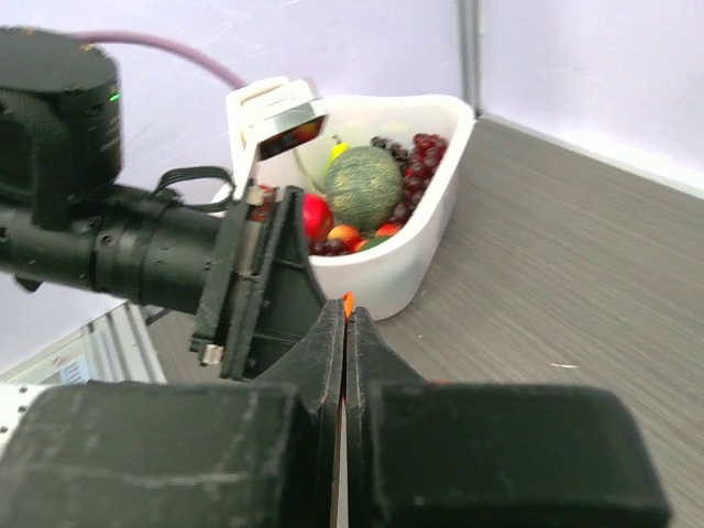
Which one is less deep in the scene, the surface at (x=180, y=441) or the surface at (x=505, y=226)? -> The surface at (x=180, y=441).
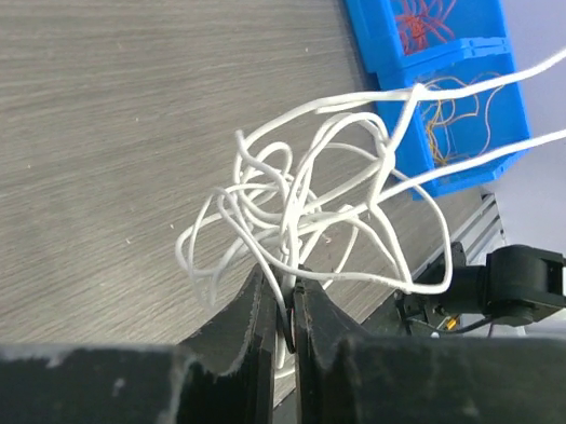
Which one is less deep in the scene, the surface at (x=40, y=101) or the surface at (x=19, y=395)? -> The surface at (x=19, y=395).
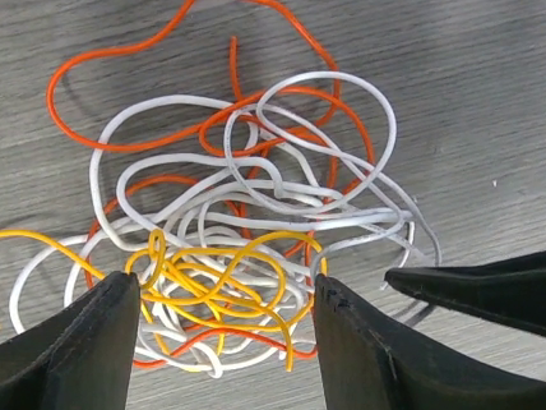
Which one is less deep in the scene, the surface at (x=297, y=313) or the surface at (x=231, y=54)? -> The surface at (x=231, y=54).
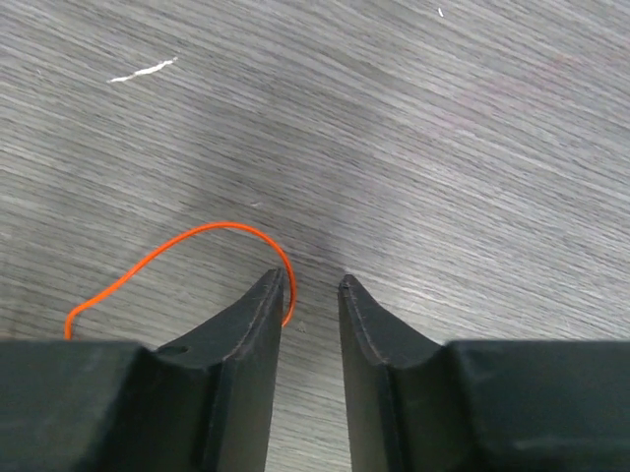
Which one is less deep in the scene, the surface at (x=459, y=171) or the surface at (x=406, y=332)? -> The surface at (x=406, y=332).
